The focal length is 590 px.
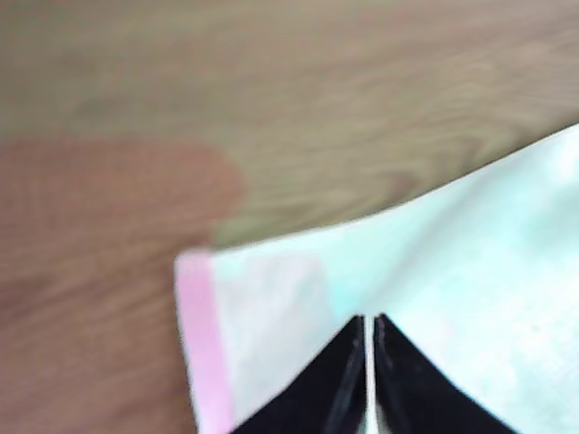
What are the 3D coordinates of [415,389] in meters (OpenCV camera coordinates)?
(0.020, 0.028, 0.094)

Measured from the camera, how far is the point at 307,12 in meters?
0.264

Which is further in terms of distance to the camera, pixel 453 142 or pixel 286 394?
pixel 453 142

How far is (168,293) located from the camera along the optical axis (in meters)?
0.222

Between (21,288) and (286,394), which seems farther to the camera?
(21,288)

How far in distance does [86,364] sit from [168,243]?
1.95 inches

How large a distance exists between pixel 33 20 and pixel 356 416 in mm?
210

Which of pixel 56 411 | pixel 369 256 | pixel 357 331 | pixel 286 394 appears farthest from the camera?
pixel 369 256

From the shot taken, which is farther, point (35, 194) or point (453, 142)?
point (453, 142)

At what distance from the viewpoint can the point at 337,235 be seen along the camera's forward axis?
0.238 metres

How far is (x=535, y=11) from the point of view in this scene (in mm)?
284

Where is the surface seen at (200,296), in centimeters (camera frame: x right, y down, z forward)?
(-3.3, 2.9, 22.3)

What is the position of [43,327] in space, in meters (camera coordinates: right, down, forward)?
(-0.083, 0.038, 0.213)

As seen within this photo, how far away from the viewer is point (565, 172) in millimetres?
262

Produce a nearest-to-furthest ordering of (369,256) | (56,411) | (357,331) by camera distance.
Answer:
(357,331) → (56,411) → (369,256)

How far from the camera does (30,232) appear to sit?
0.726ft

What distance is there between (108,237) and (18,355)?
0.048 metres

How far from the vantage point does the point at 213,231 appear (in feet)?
0.758

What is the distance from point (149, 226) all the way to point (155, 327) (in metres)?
0.038

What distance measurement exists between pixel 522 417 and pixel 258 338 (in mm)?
109

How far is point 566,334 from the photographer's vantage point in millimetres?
241

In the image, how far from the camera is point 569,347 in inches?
9.45

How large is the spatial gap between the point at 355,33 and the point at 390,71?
0.077 ft
